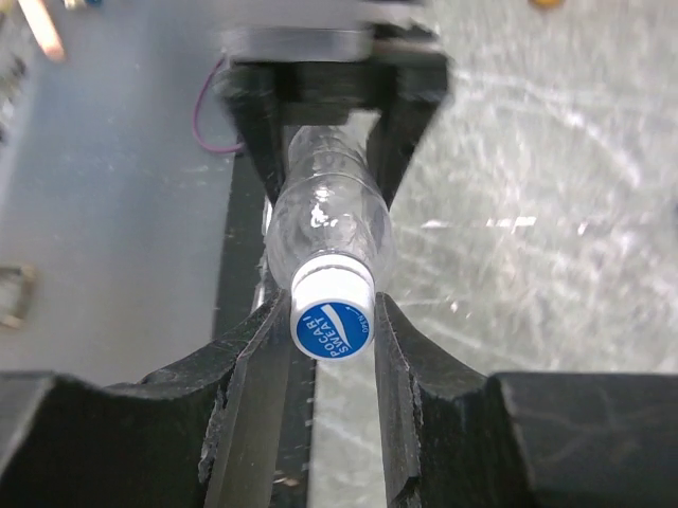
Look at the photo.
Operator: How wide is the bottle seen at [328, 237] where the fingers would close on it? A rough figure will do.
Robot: 6 centimeters.
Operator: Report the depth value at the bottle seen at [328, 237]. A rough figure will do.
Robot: 17 centimeters.
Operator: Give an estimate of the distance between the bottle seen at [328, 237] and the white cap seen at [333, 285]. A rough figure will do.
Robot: 3 centimeters.
